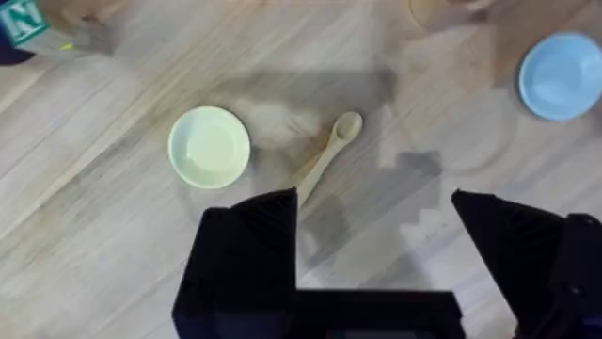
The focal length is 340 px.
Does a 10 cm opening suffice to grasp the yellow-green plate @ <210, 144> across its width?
Yes
